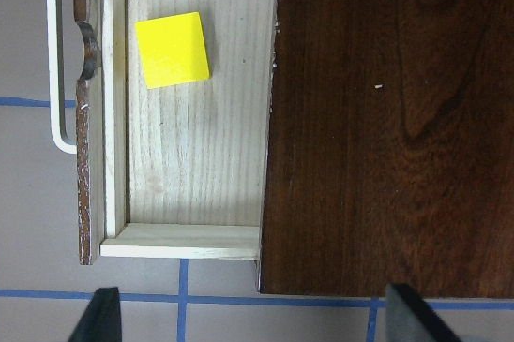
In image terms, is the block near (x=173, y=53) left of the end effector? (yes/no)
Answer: Yes
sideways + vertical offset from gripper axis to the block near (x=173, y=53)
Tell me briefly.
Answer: Shift 0.046 m left and 0.102 m up.
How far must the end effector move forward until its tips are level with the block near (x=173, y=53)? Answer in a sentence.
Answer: Measured along the approach axis, the fingertips are short of the block near (x=173, y=53) by 0.178 m.
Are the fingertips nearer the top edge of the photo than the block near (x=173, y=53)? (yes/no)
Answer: No.
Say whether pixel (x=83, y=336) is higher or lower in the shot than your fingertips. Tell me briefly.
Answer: Pixel (x=83, y=336) is lower in the shot.
